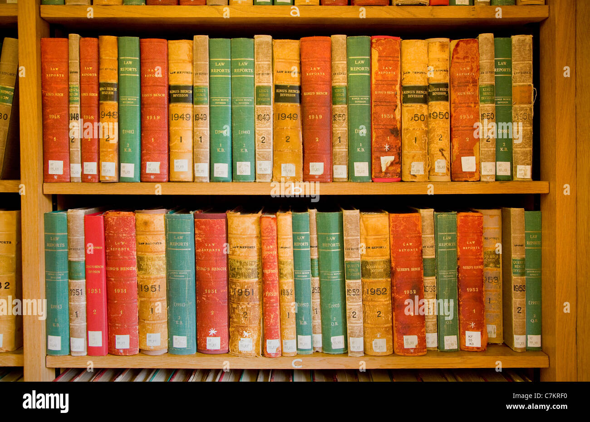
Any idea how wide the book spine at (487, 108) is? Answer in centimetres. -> 2.7
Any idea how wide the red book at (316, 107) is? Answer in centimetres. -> 5.1
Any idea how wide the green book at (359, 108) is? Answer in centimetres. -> 3.7
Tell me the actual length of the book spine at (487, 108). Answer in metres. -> 0.255
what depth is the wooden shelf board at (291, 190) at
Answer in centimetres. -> 73.5
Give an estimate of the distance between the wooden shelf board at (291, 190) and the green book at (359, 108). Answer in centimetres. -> 18.6
